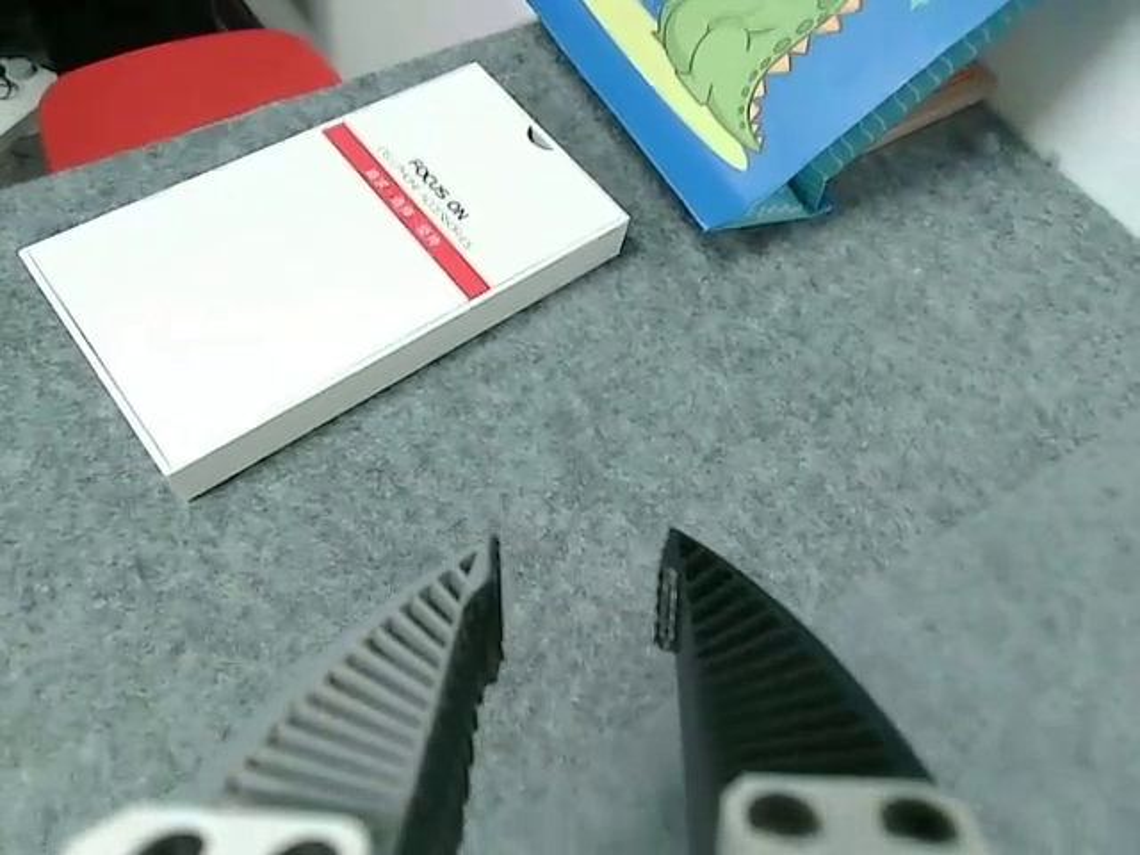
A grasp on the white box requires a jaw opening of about 0.097 m.
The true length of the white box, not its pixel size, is 0.179 m.
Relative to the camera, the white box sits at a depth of 0.267 m.
